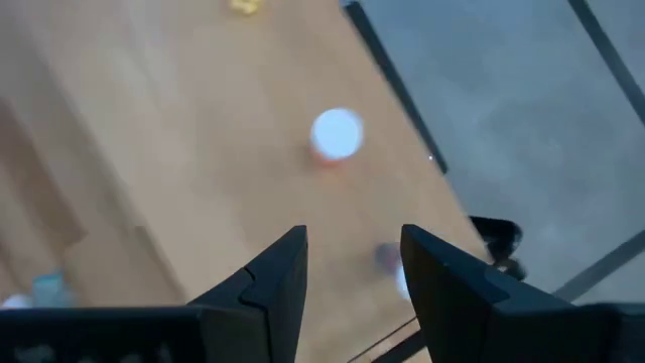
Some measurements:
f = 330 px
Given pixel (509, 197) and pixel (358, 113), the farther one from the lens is pixel (509, 197).
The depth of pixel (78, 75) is 0.219 metres.
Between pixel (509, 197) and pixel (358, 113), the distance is 1.224 metres.
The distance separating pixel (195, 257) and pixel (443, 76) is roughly 1.250 metres.
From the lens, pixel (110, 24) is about 0.222 metres away.
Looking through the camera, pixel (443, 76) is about 1.252 metres away.
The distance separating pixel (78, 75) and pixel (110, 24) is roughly 0.041 metres.
